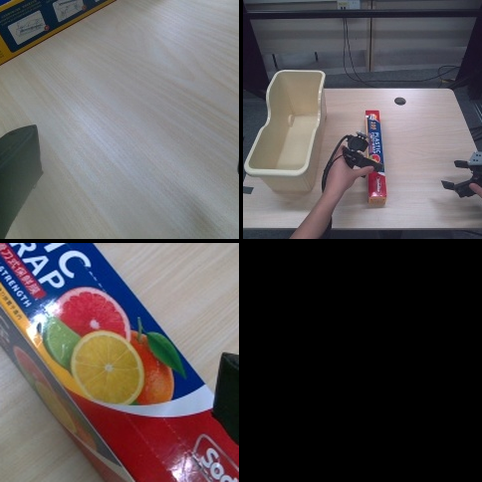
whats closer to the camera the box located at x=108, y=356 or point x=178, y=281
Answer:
The box located at x=108, y=356.
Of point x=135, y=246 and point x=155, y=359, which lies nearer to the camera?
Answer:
Point x=155, y=359.
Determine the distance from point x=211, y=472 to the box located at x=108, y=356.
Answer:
6.2 cm.
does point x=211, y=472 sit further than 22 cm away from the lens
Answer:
Nope.
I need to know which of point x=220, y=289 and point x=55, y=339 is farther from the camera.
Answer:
Point x=220, y=289.
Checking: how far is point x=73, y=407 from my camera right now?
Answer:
11.3 cm.
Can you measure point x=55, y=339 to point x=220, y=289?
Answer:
15.5 cm.
